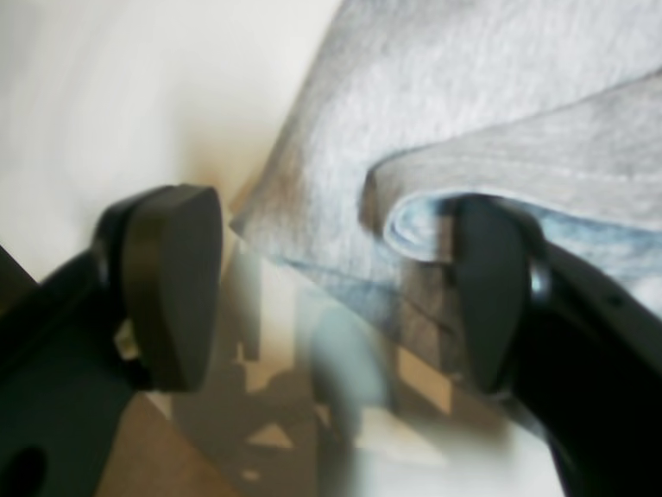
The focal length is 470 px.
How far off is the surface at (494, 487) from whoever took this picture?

5.5 inches

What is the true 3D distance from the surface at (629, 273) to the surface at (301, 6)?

5.5 inches

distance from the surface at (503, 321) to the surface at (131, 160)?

6.9 inches

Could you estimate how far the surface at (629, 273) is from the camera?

4.0 inches

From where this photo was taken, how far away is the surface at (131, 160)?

8.0 inches

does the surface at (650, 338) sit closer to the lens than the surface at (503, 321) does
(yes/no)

Yes

